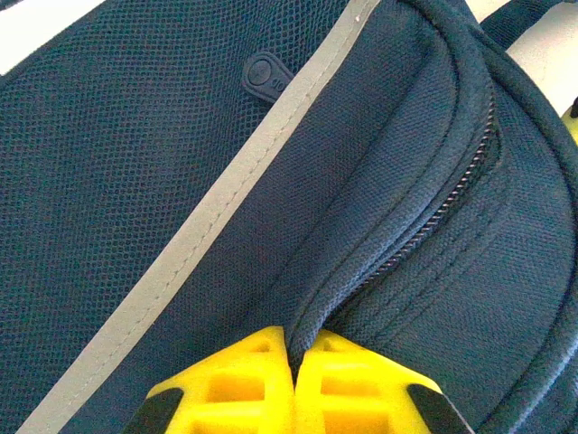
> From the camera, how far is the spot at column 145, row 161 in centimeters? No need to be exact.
Roughly 11 cm.
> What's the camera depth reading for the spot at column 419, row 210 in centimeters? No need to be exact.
Roughly 7 cm.
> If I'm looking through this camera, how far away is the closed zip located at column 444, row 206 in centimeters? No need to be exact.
Roughly 8 cm.
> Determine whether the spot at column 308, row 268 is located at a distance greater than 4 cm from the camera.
Yes.
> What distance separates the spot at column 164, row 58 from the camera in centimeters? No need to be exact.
Roughly 12 cm.
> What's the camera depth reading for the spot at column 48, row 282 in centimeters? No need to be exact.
Roughly 12 cm.
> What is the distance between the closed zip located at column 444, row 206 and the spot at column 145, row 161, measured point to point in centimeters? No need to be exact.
Roughly 9 cm.
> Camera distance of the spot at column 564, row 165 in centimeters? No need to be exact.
Roughly 9 cm.
